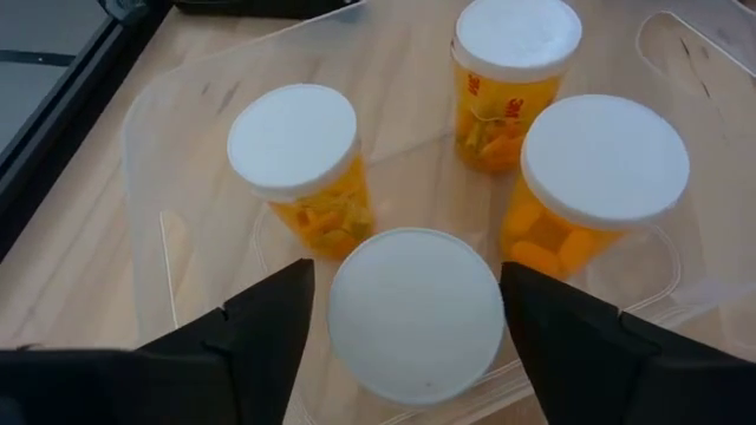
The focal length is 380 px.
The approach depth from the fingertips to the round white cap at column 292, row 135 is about 2.8 centimeters.
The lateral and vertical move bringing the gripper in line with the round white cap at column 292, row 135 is 3.9 centimeters to the left and 3.8 centimeters up.
